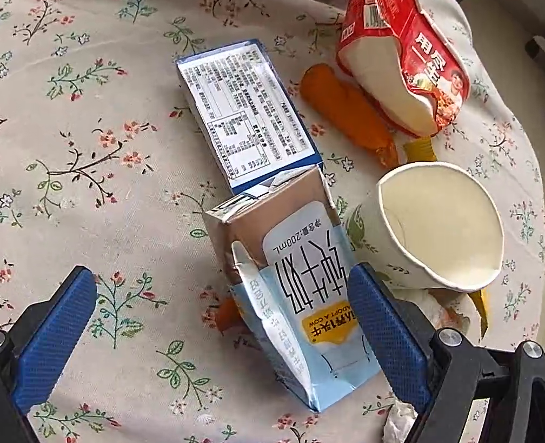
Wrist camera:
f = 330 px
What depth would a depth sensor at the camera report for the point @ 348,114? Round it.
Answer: Approximately 21 cm.
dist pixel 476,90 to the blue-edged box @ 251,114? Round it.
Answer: Approximately 24 cm.
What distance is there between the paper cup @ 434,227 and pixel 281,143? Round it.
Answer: Approximately 9 cm.
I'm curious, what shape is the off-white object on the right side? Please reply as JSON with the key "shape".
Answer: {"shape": "cylindrical"}
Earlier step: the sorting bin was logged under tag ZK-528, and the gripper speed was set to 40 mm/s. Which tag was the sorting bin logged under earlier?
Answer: The sorting bin was logged under tag ZK-528.
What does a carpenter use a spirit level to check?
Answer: Whether a surface is level or plumb
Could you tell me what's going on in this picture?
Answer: Dark gripper fingers reach in over a flower-patterned cloth scattered with used packaging, including a creased carton, a red printed package and a pale round roll or cup, along with some orange scraps.
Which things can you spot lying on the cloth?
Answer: Cartons, red package, off-white cylinder, orange scraps
